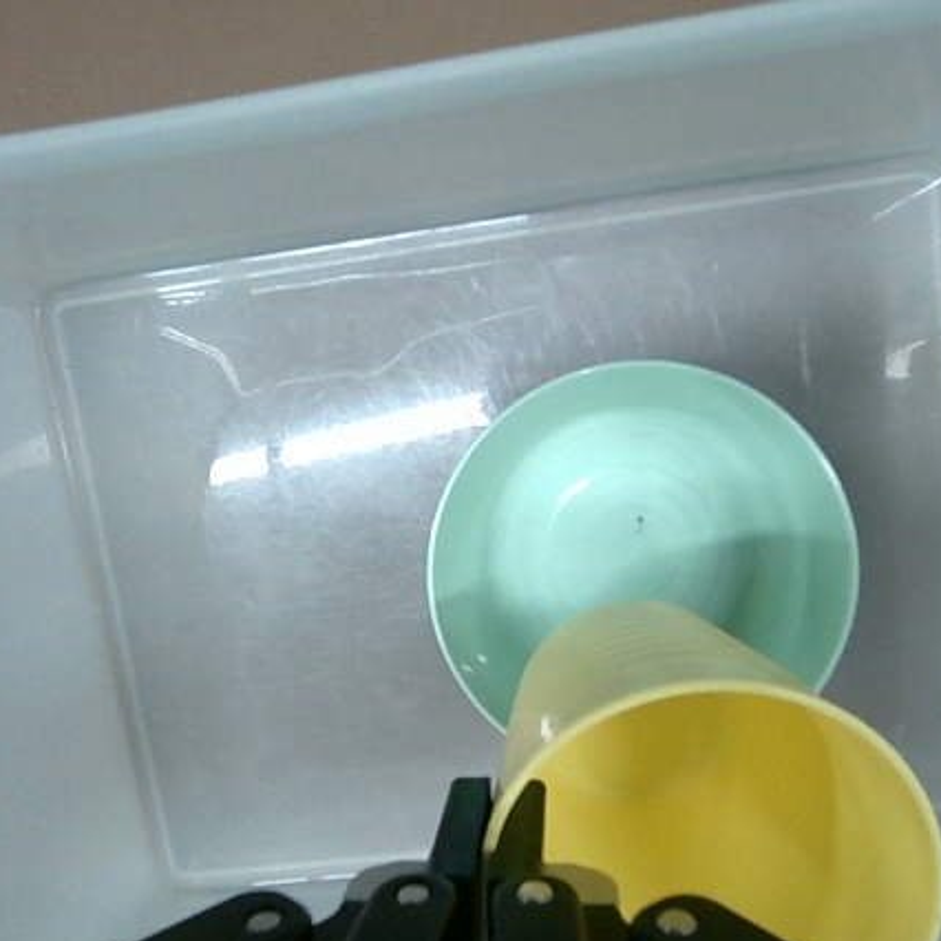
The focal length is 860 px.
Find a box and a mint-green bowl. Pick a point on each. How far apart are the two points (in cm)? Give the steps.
Box: pixel (146, 685), depth ≈ 30.2 cm
Mint-green bowl: pixel (641, 480), depth ≈ 28.1 cm
Difference in the image plane ≈ 18.7 cm
Depth difference = 30.2 − 28.1 = 2.1 cm
Total distance = √(difference in the image plane² + depth difference²) = √(18.7² + 2.1²) = 18.8 cm
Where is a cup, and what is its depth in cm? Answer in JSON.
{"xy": [701, 774], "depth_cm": 23.0}
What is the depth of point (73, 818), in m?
0.277
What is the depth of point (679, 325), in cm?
27.3
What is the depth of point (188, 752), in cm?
30.5
